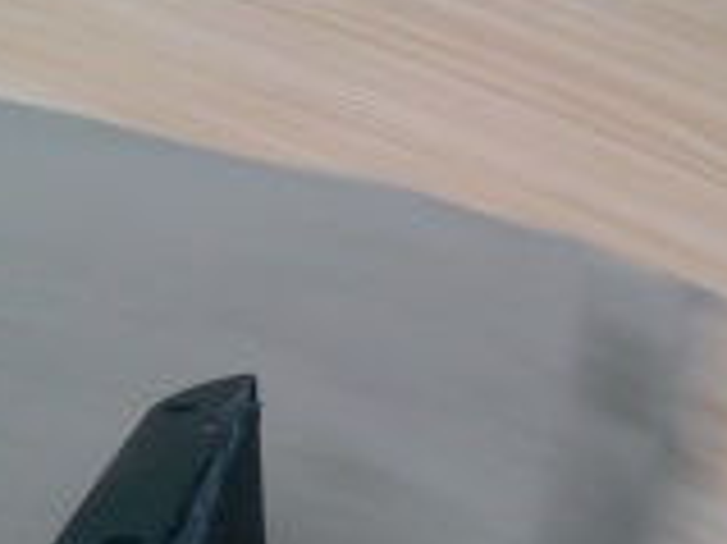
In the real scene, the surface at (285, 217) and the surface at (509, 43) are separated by 11.4 cm, point to point.
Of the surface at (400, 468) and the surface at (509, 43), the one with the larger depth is the surface at (509, 43).
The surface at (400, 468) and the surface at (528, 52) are 16.9 cm apart.
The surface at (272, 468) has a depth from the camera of 19.2 cm.
